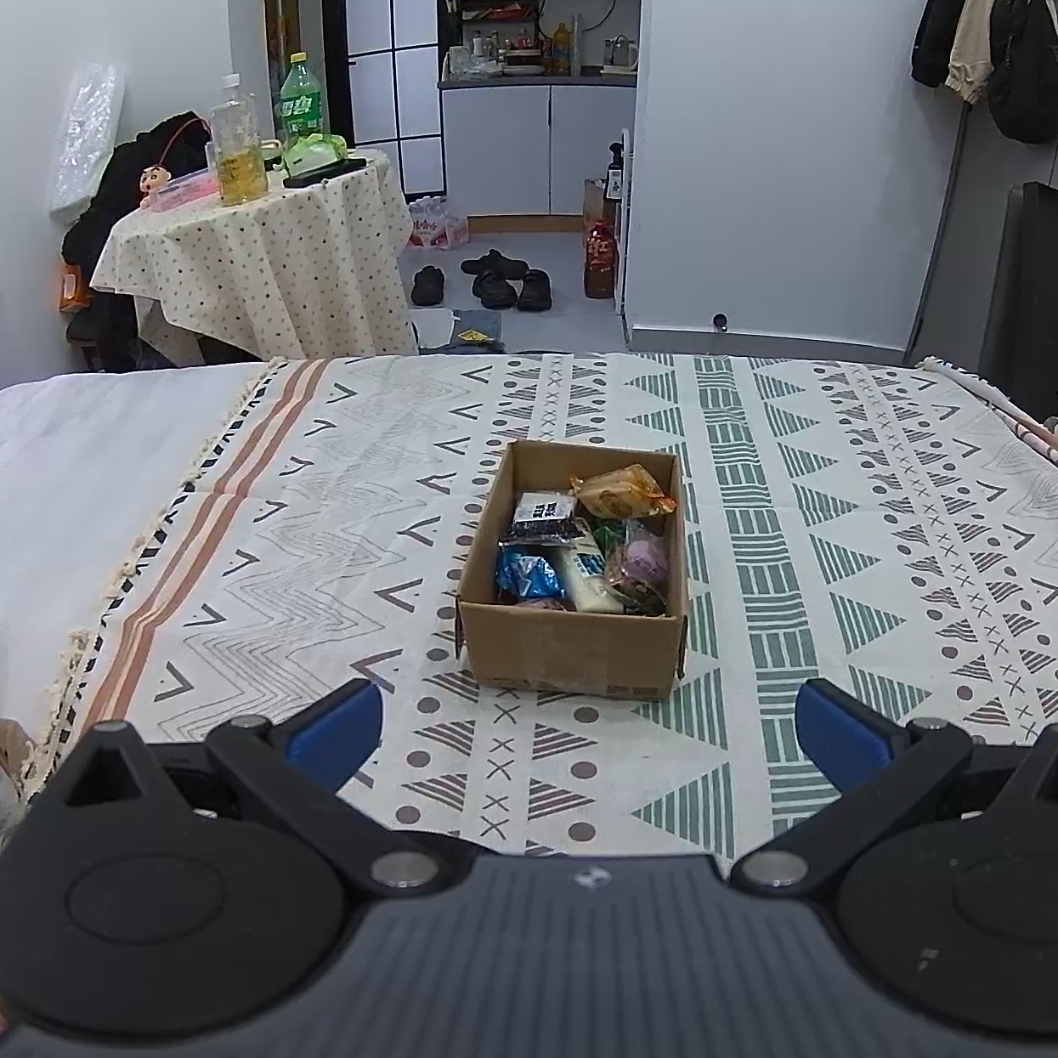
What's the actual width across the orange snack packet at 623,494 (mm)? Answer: around 44mm
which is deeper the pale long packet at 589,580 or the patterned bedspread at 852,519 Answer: the patterned bedspread
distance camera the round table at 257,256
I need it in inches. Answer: around 33.3in
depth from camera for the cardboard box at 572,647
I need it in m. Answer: around 0.430m
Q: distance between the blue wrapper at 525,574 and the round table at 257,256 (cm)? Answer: around 75.7cm
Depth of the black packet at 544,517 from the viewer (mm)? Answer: around 535mm
